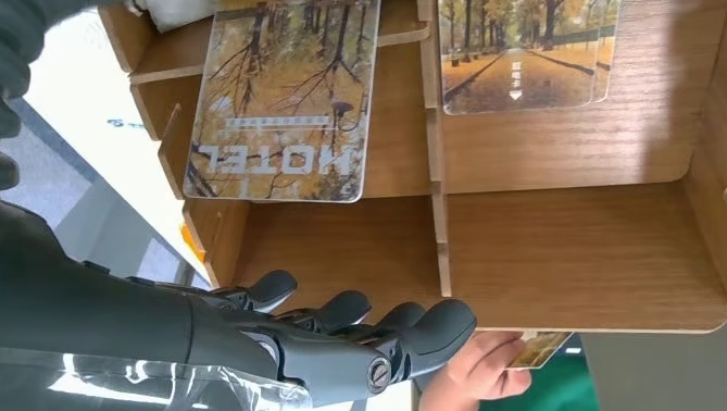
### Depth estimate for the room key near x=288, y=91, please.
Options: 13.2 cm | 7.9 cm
13.2 cm

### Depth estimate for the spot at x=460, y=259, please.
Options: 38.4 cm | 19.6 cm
19.6 cm

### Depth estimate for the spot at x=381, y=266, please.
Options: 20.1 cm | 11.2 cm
20.1 cm

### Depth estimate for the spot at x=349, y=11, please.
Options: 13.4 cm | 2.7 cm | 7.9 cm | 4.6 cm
13.4 cm

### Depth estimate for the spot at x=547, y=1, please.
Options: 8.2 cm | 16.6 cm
16.6 cm

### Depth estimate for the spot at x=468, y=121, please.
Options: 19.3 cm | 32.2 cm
19.3 cm

